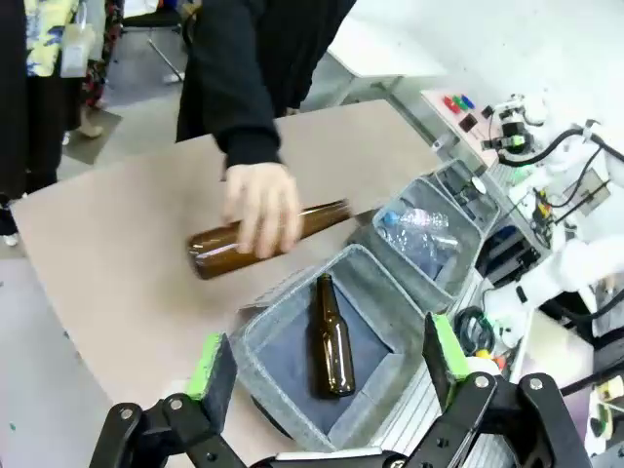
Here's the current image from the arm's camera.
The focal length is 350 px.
1. Which sits closer to the camera, the spot at pixel (x=173, y=105) or the spot at pixel (x=494, y=273), in this frame?
the spot at pixel (x=173, y=105)
2. When you look at this picture and think about how far things are from the camera, which would you say is nearer, the spot at pixel (x=348, y=288) or the spot at pixel (x=581, y=296)?
the spot at pixel (x=348, y=288)
3. the spot at pixel (x=595, y=269) or the spot at pixel (x=168, y=350) nearer to camera
the spot at pixel (x=168, y=350)
